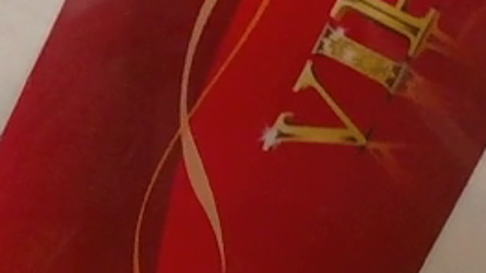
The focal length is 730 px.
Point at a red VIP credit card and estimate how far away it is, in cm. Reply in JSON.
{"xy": [294, 41], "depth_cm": 8.9}
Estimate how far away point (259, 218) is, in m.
0.091
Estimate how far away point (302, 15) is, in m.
0.089
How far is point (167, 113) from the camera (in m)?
0.090
